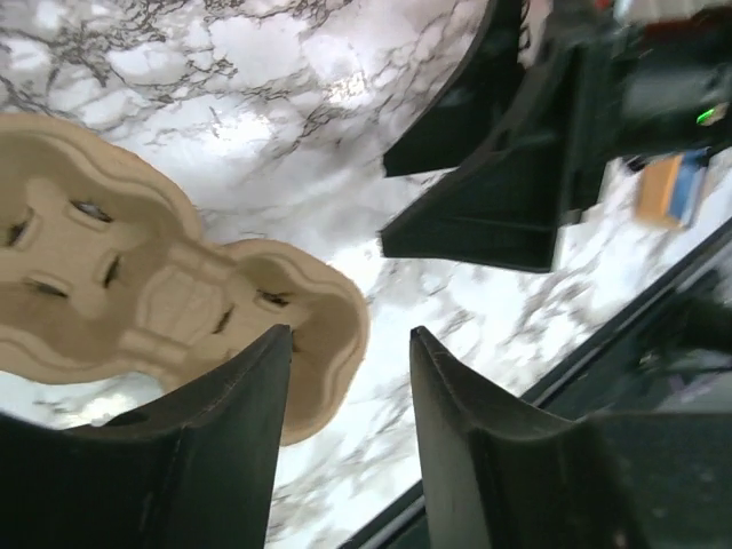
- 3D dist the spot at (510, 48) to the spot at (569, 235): 27.2 cm
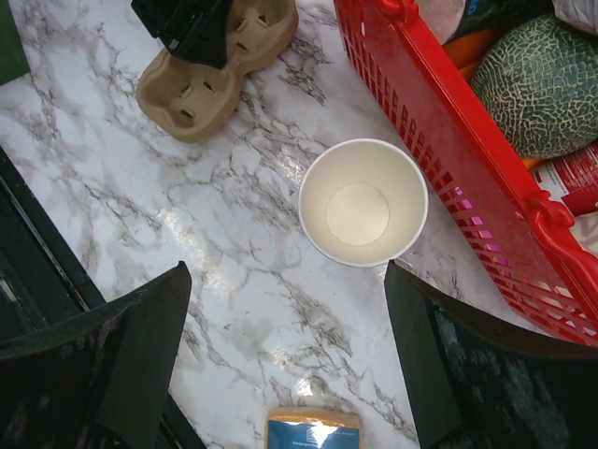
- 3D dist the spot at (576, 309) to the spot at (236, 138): 39.2 cm
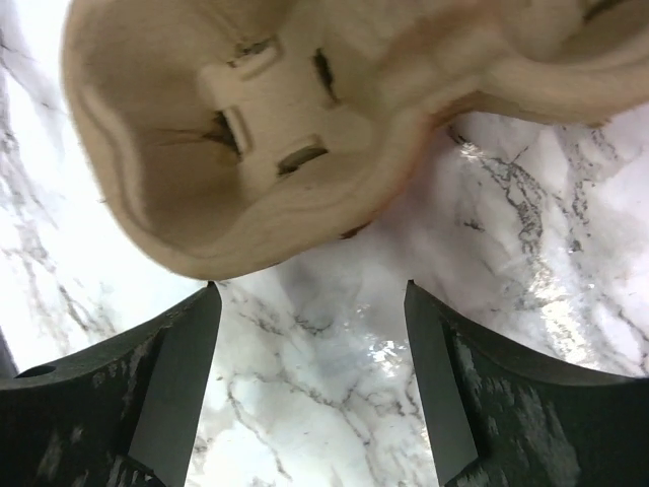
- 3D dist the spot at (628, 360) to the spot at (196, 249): 15.7 cm
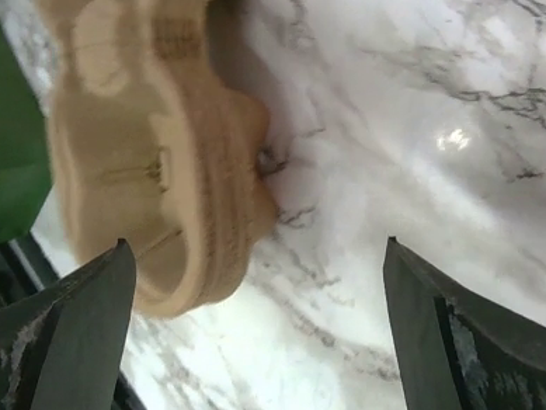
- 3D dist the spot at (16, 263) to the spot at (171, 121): 35.9 cm
